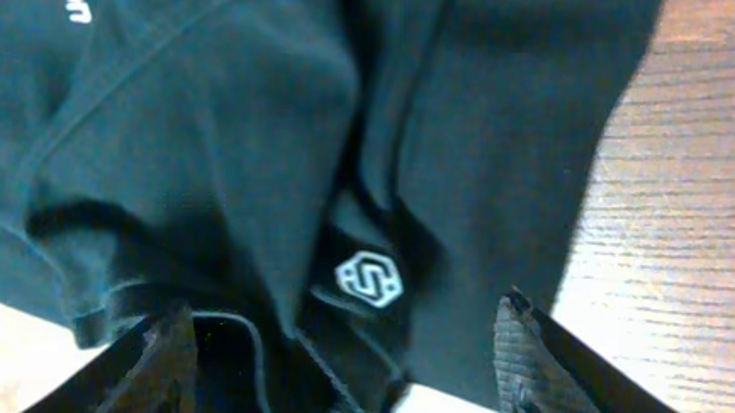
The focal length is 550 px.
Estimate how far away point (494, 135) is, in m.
0.172
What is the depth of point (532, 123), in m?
0.168
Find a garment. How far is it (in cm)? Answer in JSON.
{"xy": [287, 148], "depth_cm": 18.7}
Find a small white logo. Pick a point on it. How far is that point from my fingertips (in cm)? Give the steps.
Where the fingertips would meet: at (339, 341), depth ≈ 9.5 cm
Small white logo: at (367, 276), depth ≈ 19.5 cm
Forward = object depth - fingertip depth = 19.5 - 9.5 = 10.0 cm
Right of the fingertips ≈ 1.0 cm
Down from the fingertips ≈ 1.4 cm
Straight-line distance = sqrt(forward^2 + right^2 + down^2) = sqrt(10.0^2 + 1.0^2 + 1.4^2) = 10.1 cm
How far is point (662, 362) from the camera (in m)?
0.188
